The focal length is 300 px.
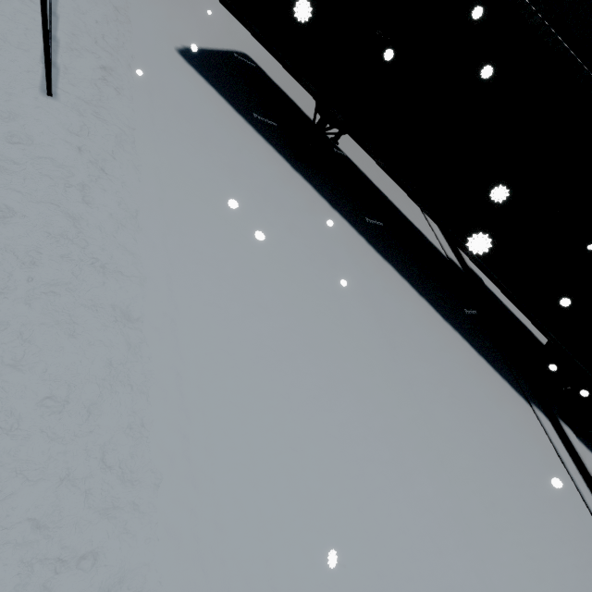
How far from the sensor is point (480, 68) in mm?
4484

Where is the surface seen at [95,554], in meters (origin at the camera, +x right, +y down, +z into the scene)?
(-1.50, 1.93, 2.21)

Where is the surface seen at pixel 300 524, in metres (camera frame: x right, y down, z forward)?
(0.04, 2.45, 3.17)

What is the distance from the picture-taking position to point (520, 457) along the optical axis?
596 centimetres

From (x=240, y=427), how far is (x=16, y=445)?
6.19 ft

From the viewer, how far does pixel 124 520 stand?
241 centimetres

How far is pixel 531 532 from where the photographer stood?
5074mm

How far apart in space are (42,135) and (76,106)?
0.83 metres

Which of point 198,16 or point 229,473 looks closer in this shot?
point 229,473

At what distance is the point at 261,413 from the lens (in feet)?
11.6

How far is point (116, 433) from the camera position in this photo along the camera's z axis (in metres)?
2.64

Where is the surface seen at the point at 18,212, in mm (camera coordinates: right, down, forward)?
(-2865, -863, 3051)

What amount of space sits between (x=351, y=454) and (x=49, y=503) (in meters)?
3.14

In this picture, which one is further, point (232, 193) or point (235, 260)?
point (232, 193)

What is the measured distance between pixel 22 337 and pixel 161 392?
1281 mm

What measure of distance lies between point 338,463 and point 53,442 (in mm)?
2989

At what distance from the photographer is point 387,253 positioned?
7.09 m

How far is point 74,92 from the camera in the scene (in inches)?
166

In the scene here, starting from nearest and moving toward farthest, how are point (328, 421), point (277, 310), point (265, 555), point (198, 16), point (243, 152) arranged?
point (265, 555)
point (328, 421)
point (277, 310)
point (243, 152)
point (198, 16)

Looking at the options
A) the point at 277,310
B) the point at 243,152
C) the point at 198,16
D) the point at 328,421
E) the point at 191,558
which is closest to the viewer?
the point at 191,558

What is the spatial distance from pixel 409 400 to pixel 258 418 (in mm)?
2822

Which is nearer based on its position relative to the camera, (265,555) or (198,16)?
(265,555)

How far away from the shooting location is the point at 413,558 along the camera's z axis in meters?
3.67
